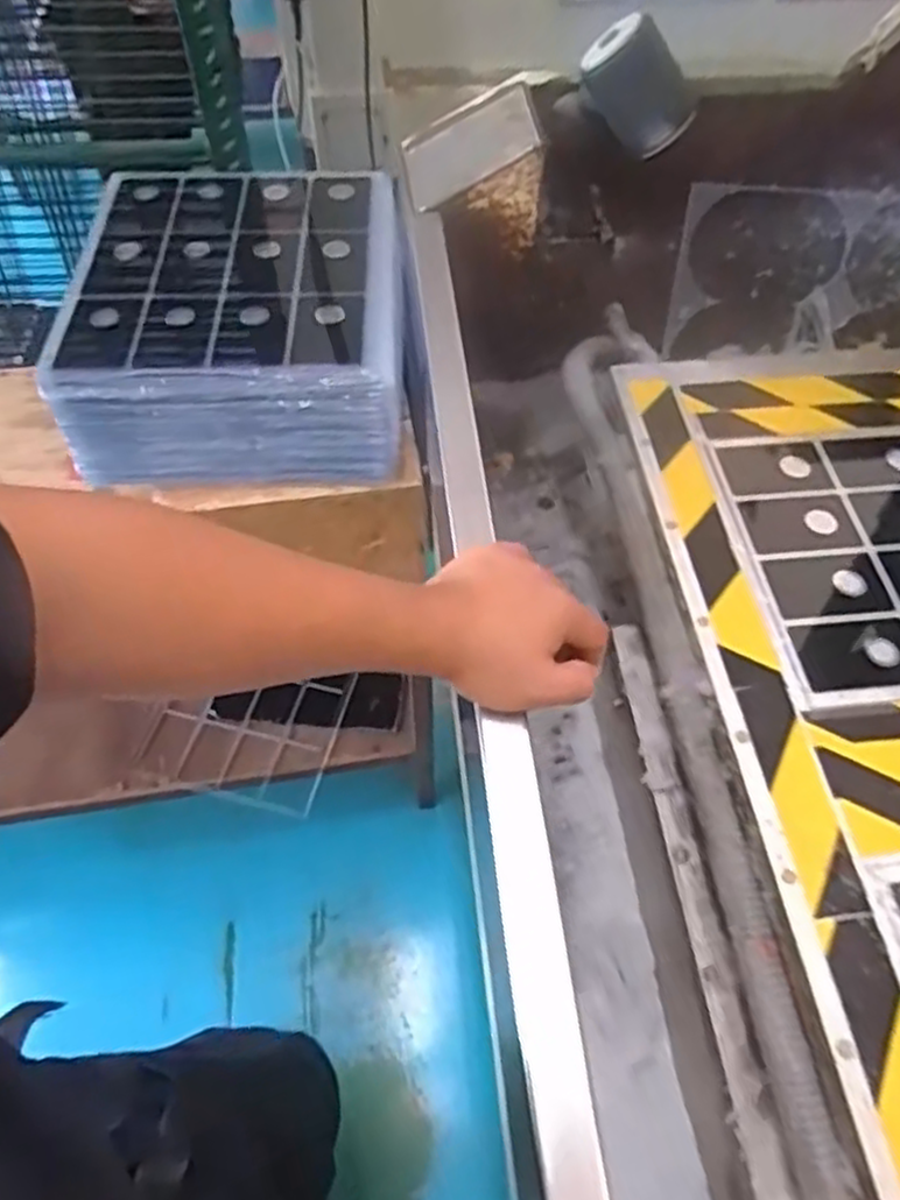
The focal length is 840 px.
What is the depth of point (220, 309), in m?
0.736
